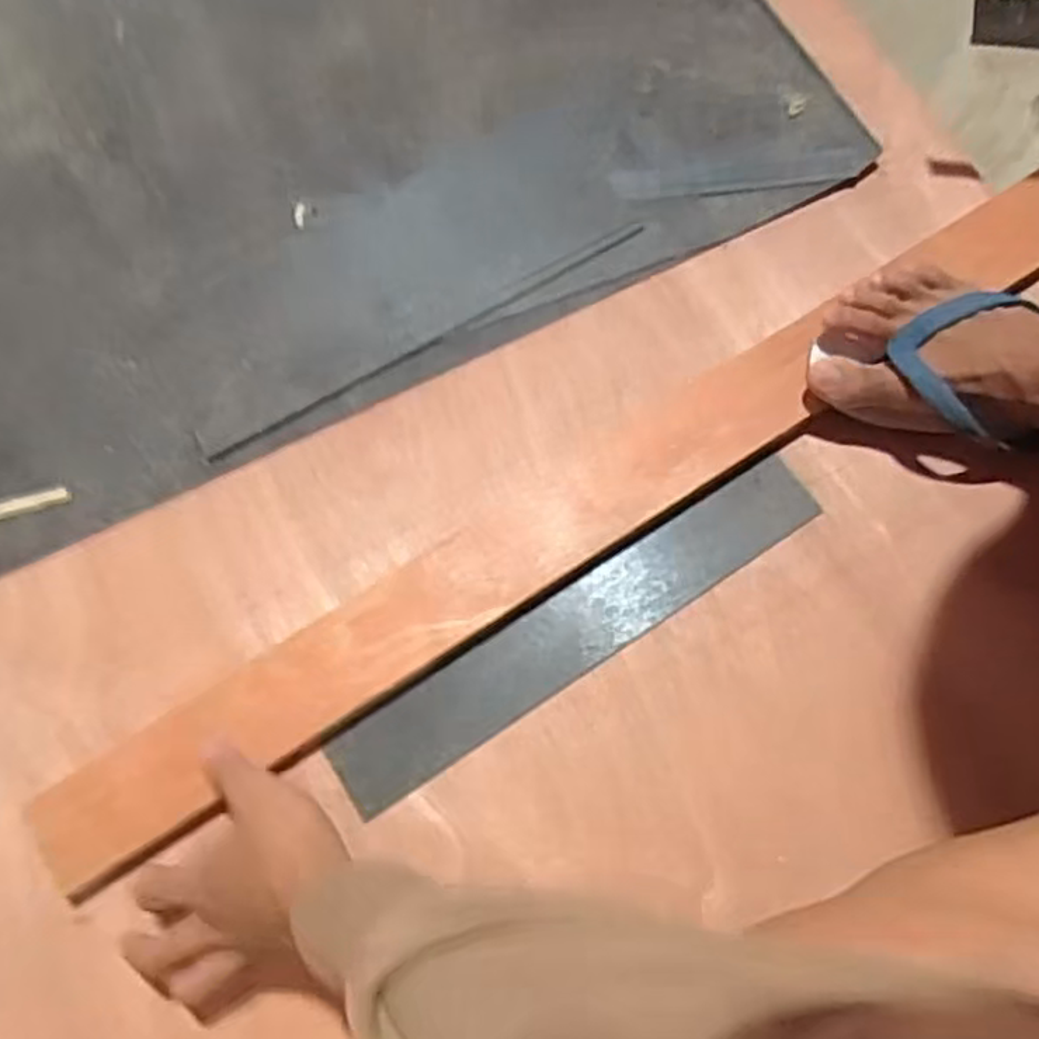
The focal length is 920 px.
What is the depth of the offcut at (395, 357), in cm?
65.4
